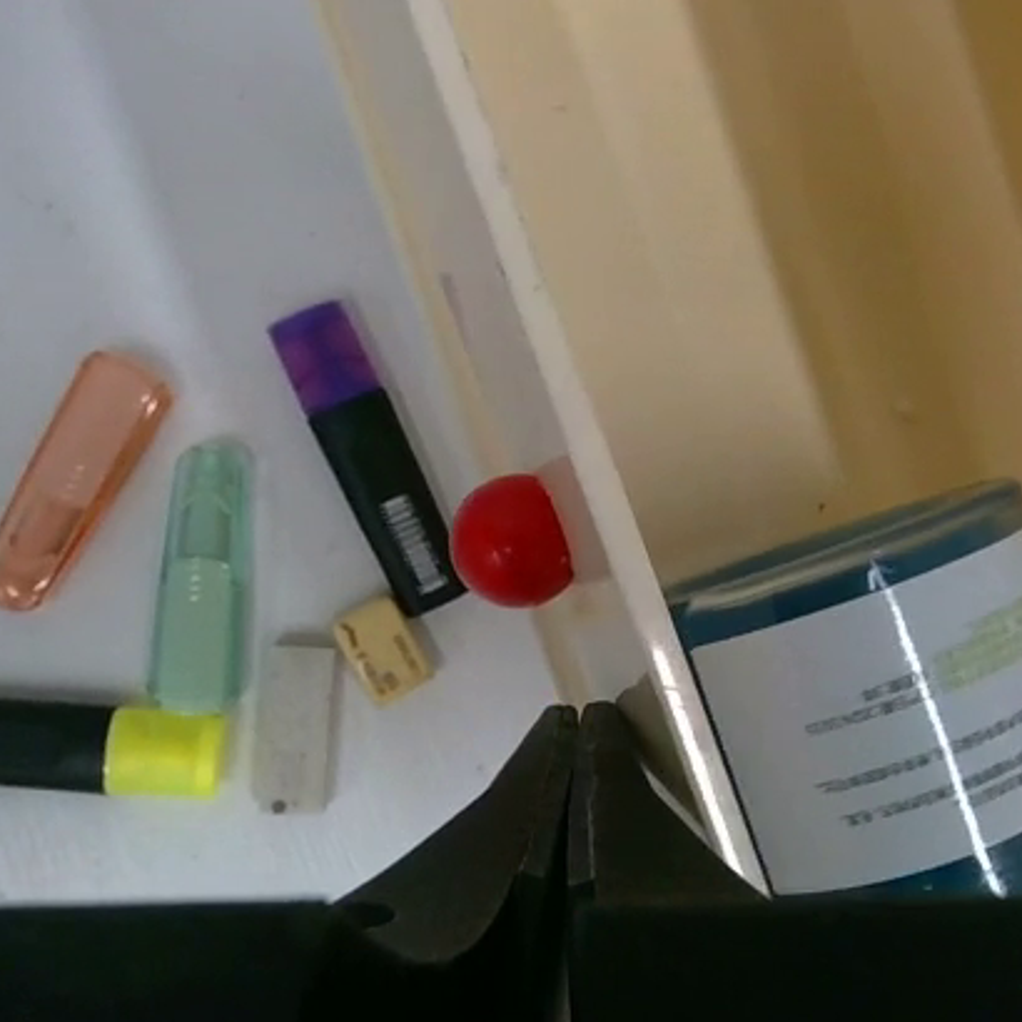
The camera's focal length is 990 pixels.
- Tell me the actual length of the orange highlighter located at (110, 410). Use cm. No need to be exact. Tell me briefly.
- 8 centimeters.
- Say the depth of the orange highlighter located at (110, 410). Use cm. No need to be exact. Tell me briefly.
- Approximately 30 centimeters.
